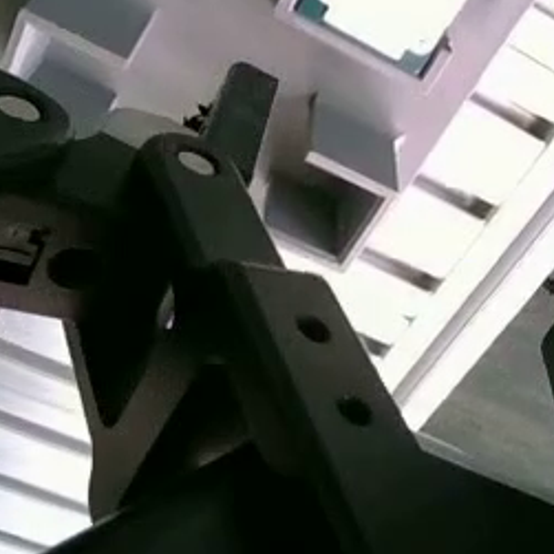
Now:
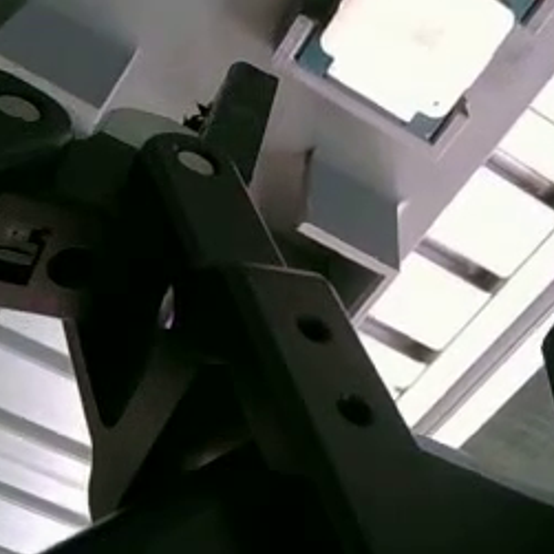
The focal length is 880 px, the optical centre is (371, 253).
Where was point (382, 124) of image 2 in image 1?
[376, 64]
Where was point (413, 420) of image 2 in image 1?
[423, 346]
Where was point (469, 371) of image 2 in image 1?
[469, 299]
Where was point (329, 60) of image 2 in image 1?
[325, 8]
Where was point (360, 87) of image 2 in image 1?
[354, 31]
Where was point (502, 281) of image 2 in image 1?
[494, 208]
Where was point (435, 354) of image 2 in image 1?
[438, 282]
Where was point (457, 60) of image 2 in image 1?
[437, 0]
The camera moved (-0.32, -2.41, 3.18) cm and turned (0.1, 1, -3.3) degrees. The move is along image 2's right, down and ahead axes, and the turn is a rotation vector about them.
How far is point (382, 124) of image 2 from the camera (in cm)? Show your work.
Same point in image 1: (376, 64)
Lens distortion: small
With the camera's turn undone = (376, 64) rotated by (-0.1, -1, 3.3) degrees = (371, 66)
Shift in y = 66 - 124 = -58 px
Pixels from centre = 66 - 253 = -187 px
Depth = (focal length * move down - pixels from centre * move ahead) / shift = (880 * (-2.41) - (-187) * 3.18) / (-58) = (-2120.8 - (-594.66)) / (-58) = -1526.14 / (-58) = 26.3 cm
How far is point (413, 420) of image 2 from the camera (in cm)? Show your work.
Same point in image 1: (423, 346)
Lens distortion: small
With the camera's turn undone = (423, 346) rotated by (-0.1, -1, 3.3) degrees = (402, 350)
Shift in y = 350 - 420 = -70 px
Pixels from centre = 350 - 253 = 97 px
Depth = (focal length * move down - pixels from centre * move ahead) / shift = (880 * (-2.41) - 97 * 3.18) / (-70) = (-2120.8 - 308.46) / (-70) = -2429.26 / (-70) = 34.7 cm
